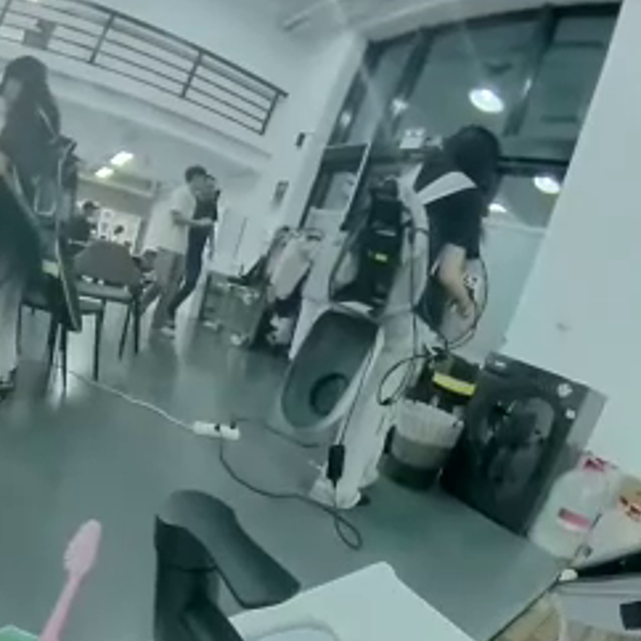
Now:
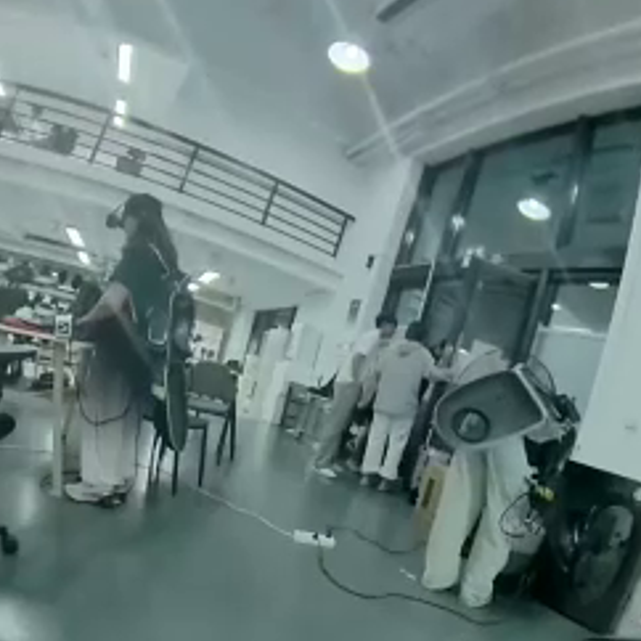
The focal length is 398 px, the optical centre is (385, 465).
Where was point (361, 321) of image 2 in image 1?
[287, 205]
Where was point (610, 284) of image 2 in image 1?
[555, 179]
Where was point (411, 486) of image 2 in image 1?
[325, 374]
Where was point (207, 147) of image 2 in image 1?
[126, 14]
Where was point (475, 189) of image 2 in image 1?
[422, 69]
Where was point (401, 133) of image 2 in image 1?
[346, 4]
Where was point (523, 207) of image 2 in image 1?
[473, 97]
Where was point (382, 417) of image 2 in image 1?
[310, 306]
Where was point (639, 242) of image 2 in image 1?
[590, 137]
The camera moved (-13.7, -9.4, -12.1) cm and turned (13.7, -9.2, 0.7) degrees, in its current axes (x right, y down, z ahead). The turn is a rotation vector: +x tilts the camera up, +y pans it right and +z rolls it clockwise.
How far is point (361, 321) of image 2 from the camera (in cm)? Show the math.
In image 1: (287, 205)
Lens distortion: too large to triangulate
Depth by eye ≈ 528.7 cm
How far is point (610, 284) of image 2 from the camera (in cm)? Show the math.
In image 1: (555, 179)
Lens distortion: too large to triangulate
Depth by eye ≈ 305.4 cm
